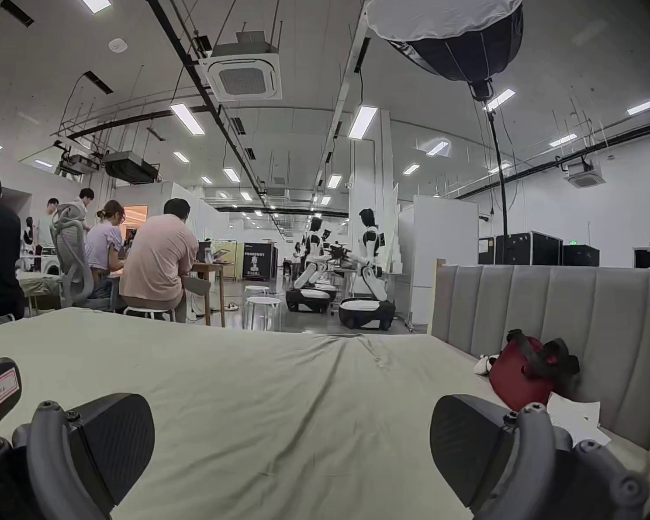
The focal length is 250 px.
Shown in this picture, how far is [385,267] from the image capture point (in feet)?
11.800

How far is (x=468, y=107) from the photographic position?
16.317ft

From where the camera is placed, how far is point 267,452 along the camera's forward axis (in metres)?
0.319

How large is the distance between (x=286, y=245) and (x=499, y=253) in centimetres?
586.8

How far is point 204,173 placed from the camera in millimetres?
7237

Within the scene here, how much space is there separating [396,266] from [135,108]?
7.312 m

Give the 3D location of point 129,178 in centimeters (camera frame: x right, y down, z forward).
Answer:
(-550.9, -247.3, 539.3)

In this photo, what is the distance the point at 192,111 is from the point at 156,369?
15.391 ft

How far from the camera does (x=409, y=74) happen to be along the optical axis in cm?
432.3

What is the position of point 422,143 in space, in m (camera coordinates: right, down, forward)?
(2.929, -3.417, 6.574)

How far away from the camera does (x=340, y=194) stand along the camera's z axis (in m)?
7.819

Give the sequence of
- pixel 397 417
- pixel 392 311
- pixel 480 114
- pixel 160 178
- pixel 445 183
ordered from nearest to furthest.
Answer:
1. pixel 397 417
2. pixel 392 311
3. pixel 480 114
4. pixel 160 178
5. pixel 445 183

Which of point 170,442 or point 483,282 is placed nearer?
point 170,442

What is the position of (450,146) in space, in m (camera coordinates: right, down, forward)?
(3.896, -3.470, 6.603)

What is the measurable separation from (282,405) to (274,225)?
7503 millimetres

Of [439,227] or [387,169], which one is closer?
[439,227]

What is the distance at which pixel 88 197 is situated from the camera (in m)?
2.366

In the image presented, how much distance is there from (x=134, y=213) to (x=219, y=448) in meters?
7.459

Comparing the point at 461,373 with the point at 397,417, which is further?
the point at 461,373

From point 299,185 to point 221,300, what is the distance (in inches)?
254.44

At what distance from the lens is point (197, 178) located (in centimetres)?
715.0

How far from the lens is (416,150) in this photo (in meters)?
6.645

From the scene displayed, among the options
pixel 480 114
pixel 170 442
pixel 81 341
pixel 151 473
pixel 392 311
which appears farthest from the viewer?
pixel 480 114
